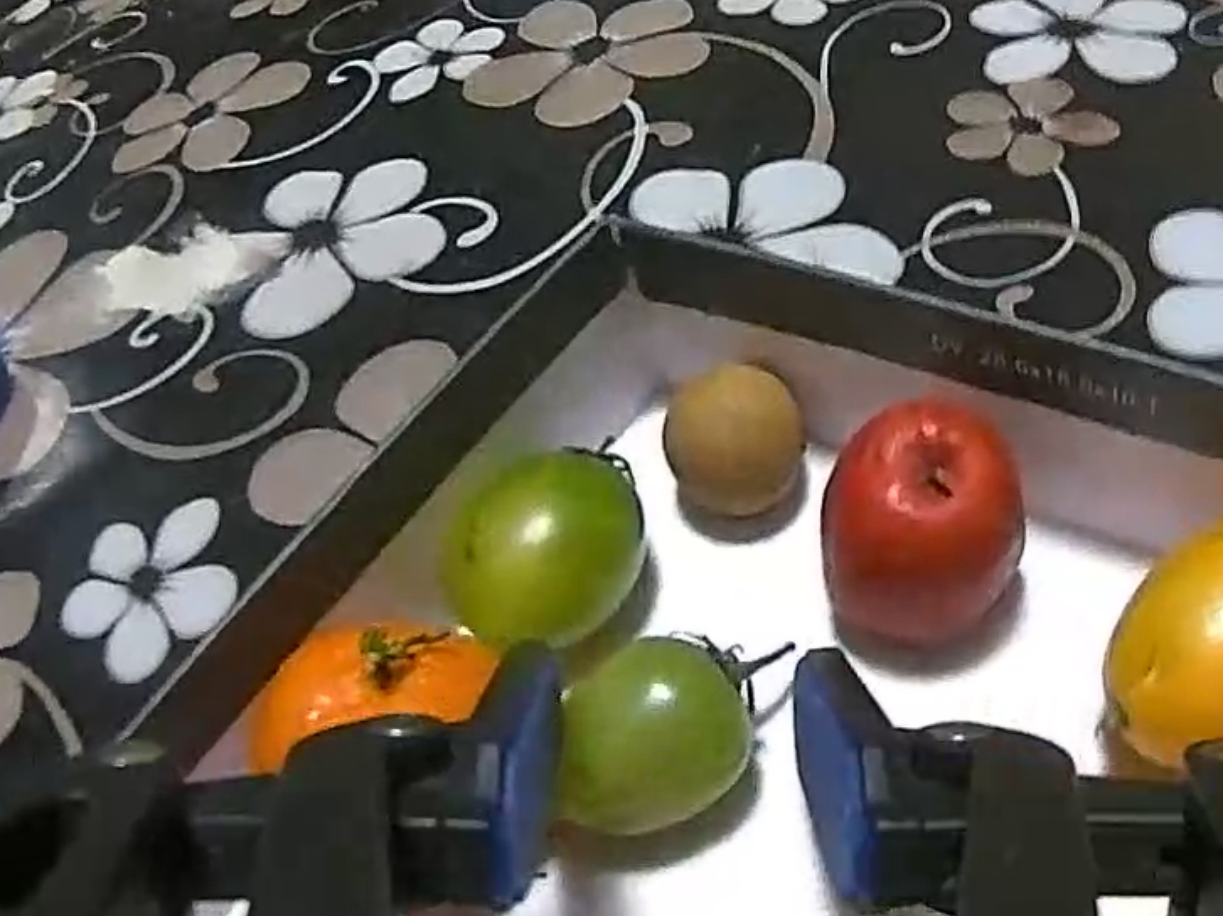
Rotating the picture 90 degrees counterclockwise, which would sit farther left, the small green tomato at (657, 731) or the brown kiwi at (733, 438)?
[a] the brown kiwi [b] the small green tomato
a
A point one quarter of the way from the small green tomato at (657, 731) toward the red apple at (923, 516) lies on which side of the small green tomato at (657, 731), left or right?
[a] right [b] left
a
Would a block dropped immediately to the image-left of the small green tomato at (657, 731) crowd the space between the small green tomato at (657, 731) and the red apple at (923, 516)?
[a] no [b] yes
a
